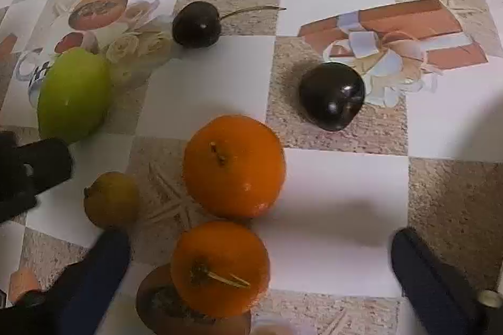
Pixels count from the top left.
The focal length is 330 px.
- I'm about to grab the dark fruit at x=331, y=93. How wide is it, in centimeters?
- about 2.7 centimeters
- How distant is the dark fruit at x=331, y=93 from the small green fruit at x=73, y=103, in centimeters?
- about 11.9 centimeters
